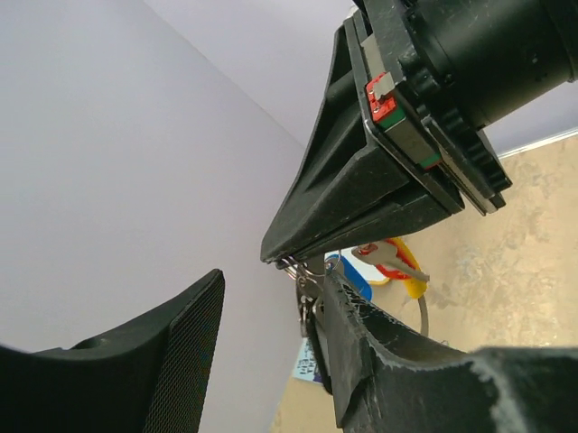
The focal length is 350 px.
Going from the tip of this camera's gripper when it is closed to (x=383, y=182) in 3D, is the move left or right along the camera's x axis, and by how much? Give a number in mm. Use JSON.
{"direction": "right", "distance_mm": 40}

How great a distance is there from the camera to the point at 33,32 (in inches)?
23.86

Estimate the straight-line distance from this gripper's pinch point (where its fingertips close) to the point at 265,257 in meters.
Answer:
0.017

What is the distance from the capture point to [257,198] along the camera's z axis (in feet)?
2.673

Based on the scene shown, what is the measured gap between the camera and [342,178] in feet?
0.400

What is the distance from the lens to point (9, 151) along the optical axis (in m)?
0.550

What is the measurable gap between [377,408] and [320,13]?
70.3cm

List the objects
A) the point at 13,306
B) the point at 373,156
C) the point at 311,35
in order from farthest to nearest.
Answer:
the point at 311,35, the point at 13,306, the point at 373,156

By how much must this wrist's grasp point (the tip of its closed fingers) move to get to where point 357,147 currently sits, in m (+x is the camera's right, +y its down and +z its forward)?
(0.034, -0.054, -0.006)

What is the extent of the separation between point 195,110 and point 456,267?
24.11 inches

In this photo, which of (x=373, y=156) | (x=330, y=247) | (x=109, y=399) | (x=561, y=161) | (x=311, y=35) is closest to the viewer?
(x=109, y=399)

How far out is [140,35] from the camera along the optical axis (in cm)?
72.6

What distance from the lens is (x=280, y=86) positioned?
0.802m

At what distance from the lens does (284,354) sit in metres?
0.765

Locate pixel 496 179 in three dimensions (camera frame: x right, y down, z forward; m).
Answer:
(0.079, -0.015, 0.136)

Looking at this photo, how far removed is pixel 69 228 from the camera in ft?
1.902

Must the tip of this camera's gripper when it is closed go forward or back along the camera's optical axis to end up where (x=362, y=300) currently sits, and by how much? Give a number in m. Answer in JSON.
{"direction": "back", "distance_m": 0.041}

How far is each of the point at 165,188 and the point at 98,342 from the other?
0.659 meters

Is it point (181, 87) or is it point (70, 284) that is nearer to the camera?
point (70, 284)

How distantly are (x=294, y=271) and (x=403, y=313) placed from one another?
0.515 m

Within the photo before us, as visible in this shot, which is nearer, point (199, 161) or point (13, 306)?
point (13, 306)

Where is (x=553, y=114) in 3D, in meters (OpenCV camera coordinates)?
(0.459, -0.187, 0.614)

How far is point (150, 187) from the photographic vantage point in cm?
67.4

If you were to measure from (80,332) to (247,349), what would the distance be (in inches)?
12.10

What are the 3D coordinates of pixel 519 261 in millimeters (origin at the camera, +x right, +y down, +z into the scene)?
(335, 62, 515)

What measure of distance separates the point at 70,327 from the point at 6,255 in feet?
0.470

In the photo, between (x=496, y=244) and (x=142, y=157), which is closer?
(x=496, y=244)
